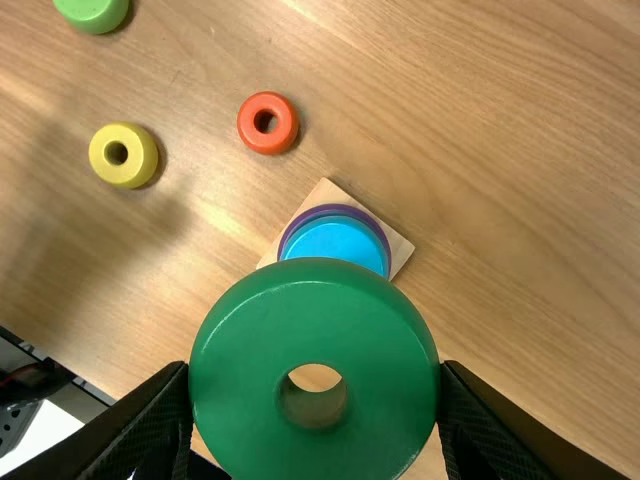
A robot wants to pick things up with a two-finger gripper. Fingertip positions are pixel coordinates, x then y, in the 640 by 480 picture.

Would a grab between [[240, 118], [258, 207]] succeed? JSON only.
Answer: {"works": false, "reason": "finger_hits_object"}

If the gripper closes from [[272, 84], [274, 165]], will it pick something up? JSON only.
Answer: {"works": true}

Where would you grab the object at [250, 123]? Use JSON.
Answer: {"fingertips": [[241, 158], [300, 93]]}

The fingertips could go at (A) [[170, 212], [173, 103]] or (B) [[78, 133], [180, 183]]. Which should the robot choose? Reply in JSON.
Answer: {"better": "B", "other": "misses"}

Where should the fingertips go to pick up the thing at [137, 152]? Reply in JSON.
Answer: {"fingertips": [[125, 200], [135, 110]]}

